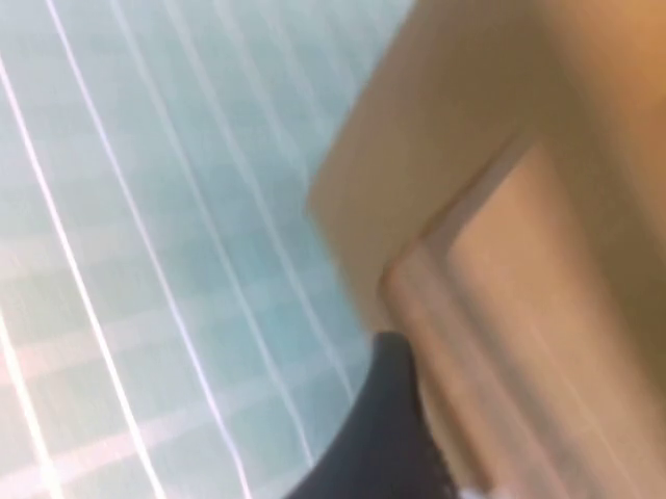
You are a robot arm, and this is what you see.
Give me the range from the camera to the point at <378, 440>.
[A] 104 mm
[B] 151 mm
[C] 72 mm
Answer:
[C] 72 mm
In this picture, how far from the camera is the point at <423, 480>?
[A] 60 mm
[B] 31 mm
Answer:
[A] 60 mm
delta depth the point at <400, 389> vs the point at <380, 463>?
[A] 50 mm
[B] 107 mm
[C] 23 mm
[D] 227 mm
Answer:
[C] 23 mm
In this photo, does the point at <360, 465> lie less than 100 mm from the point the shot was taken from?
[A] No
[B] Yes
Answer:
[B] Yes
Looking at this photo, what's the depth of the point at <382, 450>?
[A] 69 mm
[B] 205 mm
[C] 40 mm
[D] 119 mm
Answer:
[A] 69 mm
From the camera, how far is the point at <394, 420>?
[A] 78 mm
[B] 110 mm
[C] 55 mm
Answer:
[A] 78 mm
